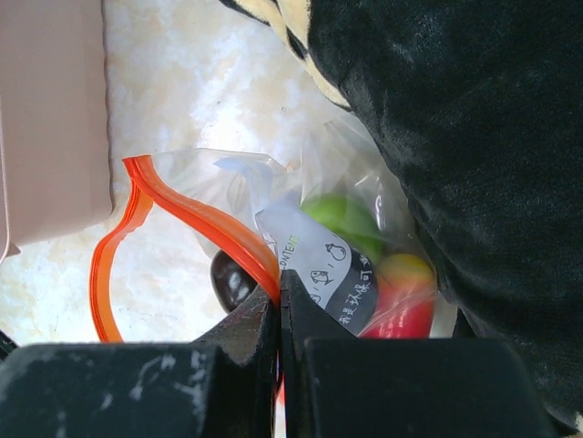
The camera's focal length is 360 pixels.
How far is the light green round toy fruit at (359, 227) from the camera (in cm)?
29.8
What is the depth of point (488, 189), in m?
0.154
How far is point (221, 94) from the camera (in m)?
0.334
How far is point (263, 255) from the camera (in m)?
0.116
